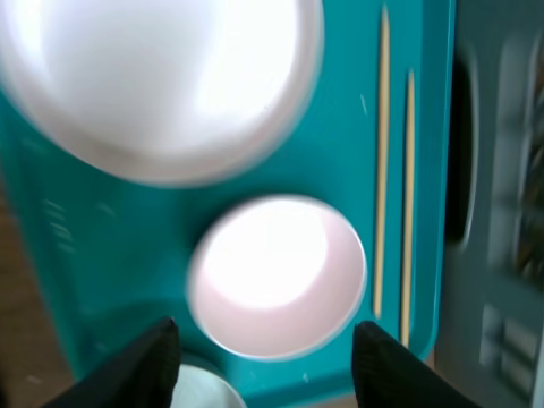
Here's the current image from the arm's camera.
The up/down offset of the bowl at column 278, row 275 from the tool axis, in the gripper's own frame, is 4 inches down.
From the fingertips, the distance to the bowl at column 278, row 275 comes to 8 inches.
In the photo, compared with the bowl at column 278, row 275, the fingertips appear lower.
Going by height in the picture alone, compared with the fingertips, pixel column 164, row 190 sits higher.
